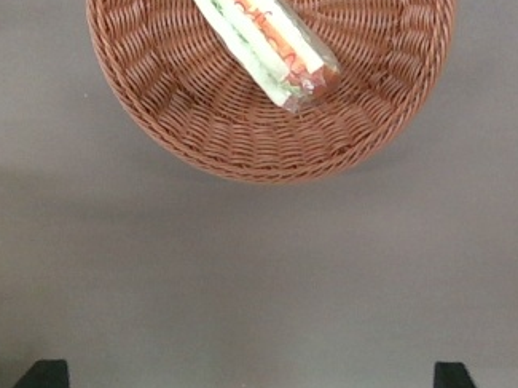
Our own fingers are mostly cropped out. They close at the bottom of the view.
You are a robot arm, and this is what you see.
Teleop check: in the wrist view, should I jog up or down to line up with the sandwich, and how far?
(a) 10.9 centimeters up
(b) 10.9 centimeters down
a

The basket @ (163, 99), left or right of the fingertips, and how much?
(a) 10.6 centimeters to the left
(b) 10.6 centimeters to the right
a

quick one: wrist camera frame, up or down for the fingers to point at the basket
(a) down
(b) up
b

